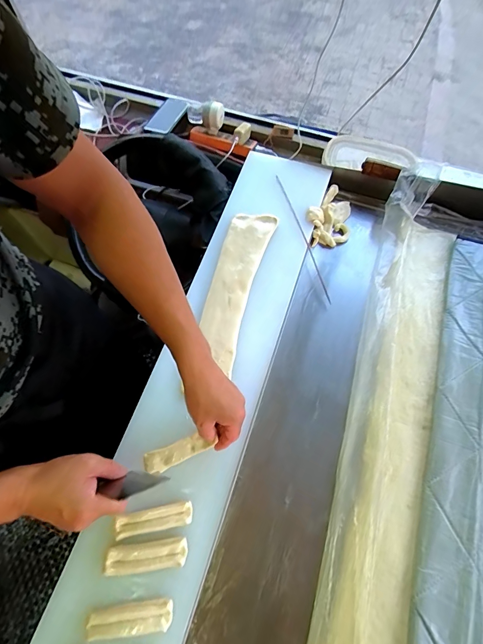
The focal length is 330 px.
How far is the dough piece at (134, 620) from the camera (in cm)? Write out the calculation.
Opposite edges: (86, 625), (172, 614)
Actual size ≈ 11.1 cm
Apparent size = √((172 - 86)² + (625 - 614)²) = 87 px
Depth = focal length · actual size / apparent size = 330 · 11.1 / 87 = 42.1 cm
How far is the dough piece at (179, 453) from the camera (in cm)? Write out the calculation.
Opposite edges: (144, 467), (216, 438)
Actual size ≈ 11.4 cm
Apparent size = √((216 - 144)² + (467 - 438)²) = 78 px
Depth = focal length · actual size / apparent size = 330 · 11.4 / 78 = 48.2 cm
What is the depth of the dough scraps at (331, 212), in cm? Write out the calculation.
Opposite edges: (332, 184), (332, 248)
Actual size ≈ 13.3 cm
Apparent size = 248 - 184 = 64 px
Depth = focal length · actual size / apparent size = 330 · 13.3 / 64 = 68.6 cm
